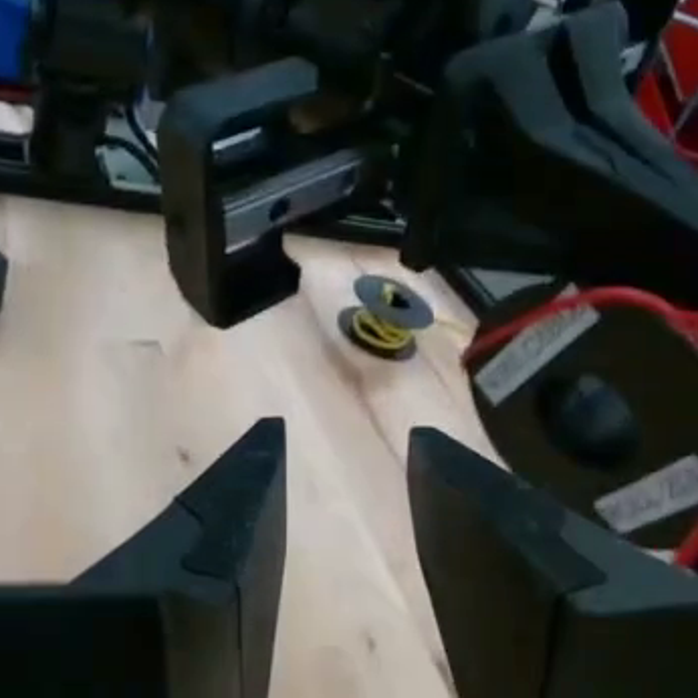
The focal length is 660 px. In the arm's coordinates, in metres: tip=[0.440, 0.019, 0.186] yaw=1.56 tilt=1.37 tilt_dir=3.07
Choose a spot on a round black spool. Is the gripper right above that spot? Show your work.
Round black spool: at (610, 404)
Spot straight below the gripper: below the image
Offset right in the image ≈ 0.067 m
Offset up in the image ≈ 0.038 m
Image right, in the arm's axes = (cos(yaw), sin(yaw)) = (cos(1.56), sin(1.56)) = (0.011, 1.000)
Image up, in the arm's axes = (-sin(yaw), cos(yaw)) = (-1.000, 0.011)
Move = offset right × image right + offset up × image up = 0.067 × (0.011, 1.000) + 0.038 × (-1.000, 0.011) = (-0.037, 0.067) m
Goal = tip + move = (0.440, 0.019) + (-0.037, 0.067) = (0.403, 0.086) m
Distance to move = √((-0.037)² + 0.067²) = 0.077 m
Lined up (within 0.02 m)? 0.077 ≥ 0.02, so no
